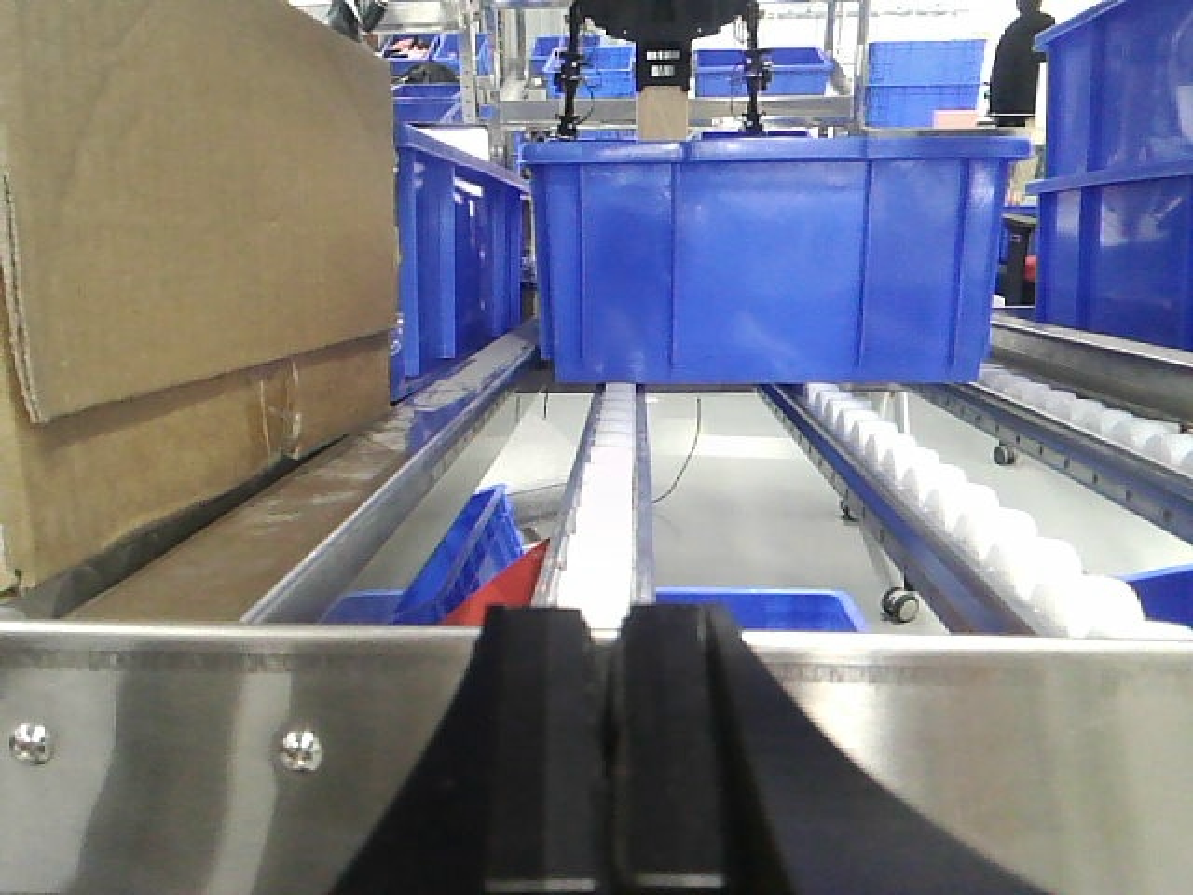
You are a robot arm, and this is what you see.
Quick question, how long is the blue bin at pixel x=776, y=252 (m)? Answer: Roughly 0.330 meters at its longest.
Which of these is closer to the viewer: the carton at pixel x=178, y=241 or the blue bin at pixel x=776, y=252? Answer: It looks like the carton is nearer.
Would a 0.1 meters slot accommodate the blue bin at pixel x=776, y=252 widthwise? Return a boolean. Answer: False
